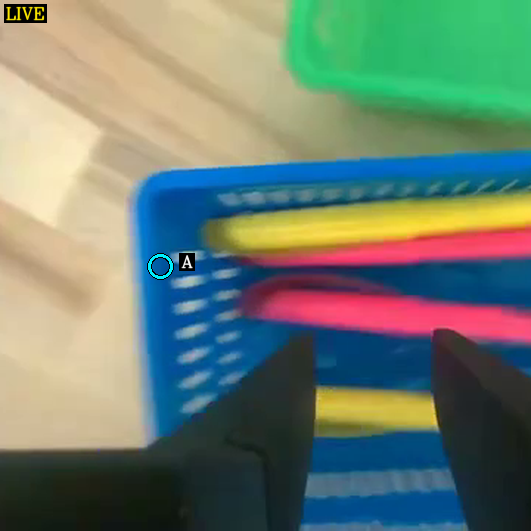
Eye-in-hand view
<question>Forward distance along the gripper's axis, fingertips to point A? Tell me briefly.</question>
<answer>1.7 centimeters more.</answer>
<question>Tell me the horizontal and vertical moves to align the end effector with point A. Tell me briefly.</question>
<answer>Shift it 5.5 centimeters to the left and 1.4 centimeters up.</answer>
